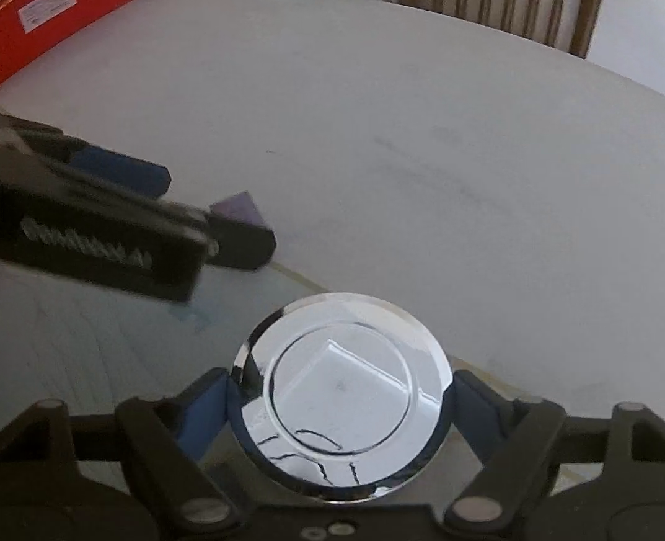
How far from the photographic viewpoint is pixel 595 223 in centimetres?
21.4

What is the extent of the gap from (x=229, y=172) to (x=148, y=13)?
0.368 meters

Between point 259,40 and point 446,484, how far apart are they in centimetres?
37.0

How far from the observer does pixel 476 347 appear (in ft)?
0.591

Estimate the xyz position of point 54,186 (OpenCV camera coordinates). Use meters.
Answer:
(-0.071, -0.021, 0.101)

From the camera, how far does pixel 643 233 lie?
0.207m

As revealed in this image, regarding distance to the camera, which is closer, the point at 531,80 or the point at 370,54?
the point at 531,80

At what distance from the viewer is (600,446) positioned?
78mm

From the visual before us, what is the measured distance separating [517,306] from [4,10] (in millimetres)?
591

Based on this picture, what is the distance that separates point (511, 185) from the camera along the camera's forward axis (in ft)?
0.768

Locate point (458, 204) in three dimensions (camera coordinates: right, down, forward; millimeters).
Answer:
(65, -34, 228)

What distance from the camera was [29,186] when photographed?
93 mm

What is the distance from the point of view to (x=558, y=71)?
307mm

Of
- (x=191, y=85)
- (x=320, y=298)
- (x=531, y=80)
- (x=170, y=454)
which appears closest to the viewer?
(x=170, y=454)

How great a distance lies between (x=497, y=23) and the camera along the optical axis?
85.5 centimetres

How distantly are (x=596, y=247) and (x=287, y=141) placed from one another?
7.33 inches

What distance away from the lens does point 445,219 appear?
0.223 m

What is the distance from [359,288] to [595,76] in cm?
27.6

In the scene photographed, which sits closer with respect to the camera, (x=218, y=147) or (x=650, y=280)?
(x=650, y=280)

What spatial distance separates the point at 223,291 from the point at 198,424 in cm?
10.7

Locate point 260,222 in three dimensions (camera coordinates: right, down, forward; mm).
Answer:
(-36, -24, 227)

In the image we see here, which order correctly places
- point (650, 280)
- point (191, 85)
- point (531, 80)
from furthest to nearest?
point (191, 85), point (531, 80), point (650, 280)

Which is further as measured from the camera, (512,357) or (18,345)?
(18,345)
